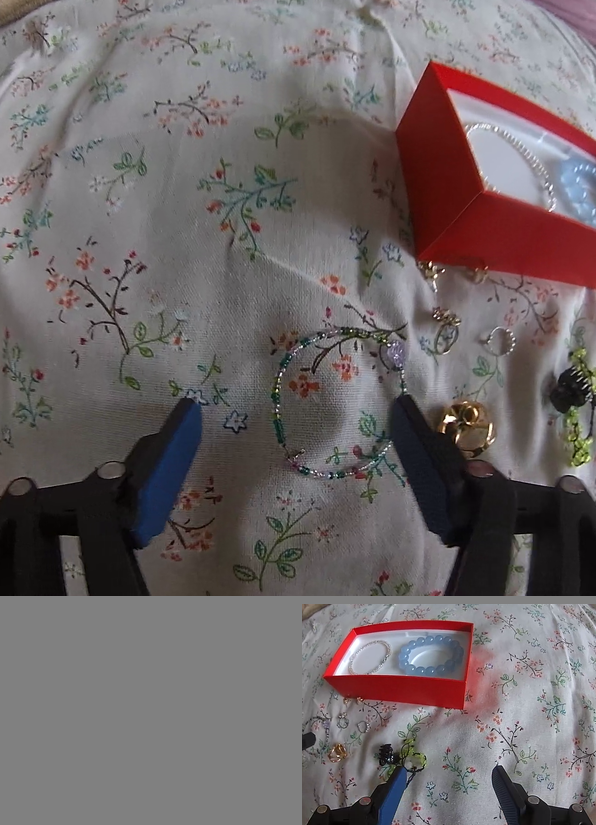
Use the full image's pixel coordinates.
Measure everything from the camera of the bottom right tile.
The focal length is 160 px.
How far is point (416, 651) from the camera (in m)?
0.177
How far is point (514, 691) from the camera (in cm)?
18.5
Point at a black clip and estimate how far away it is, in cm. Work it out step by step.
Location: (386, 754)
Edge pixels: (387, 743), (389, 765)
Apparent size = √((389 - 387)² + (765 - 743)²) = 22 px
True size ≈ 2.5 cm
Distance from the camera = focal length × true size / apparent size = 160 × 2.5 / 22 = 18.2 cm
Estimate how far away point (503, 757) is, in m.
0.168
